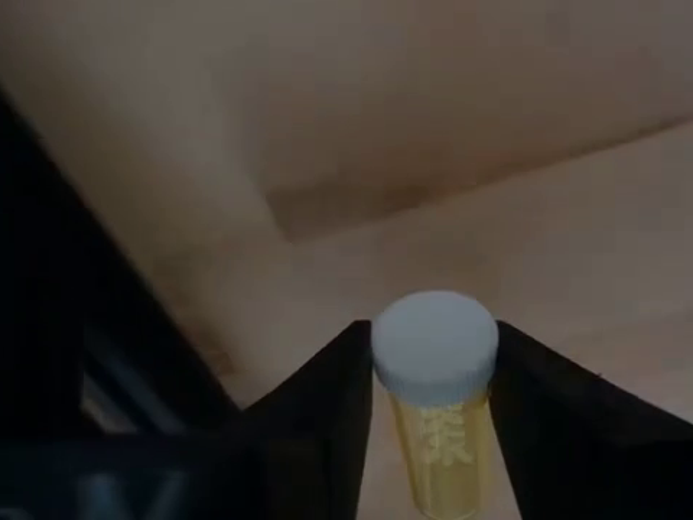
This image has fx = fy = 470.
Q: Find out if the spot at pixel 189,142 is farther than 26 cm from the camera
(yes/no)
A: No
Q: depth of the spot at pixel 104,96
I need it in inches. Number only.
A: 4.3
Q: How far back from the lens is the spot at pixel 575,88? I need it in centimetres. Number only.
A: 9.0
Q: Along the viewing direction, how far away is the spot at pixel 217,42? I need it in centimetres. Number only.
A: 9.8
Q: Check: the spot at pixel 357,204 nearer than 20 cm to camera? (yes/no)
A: Yes
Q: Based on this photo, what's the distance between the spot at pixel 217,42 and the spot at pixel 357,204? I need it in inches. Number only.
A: 1.8
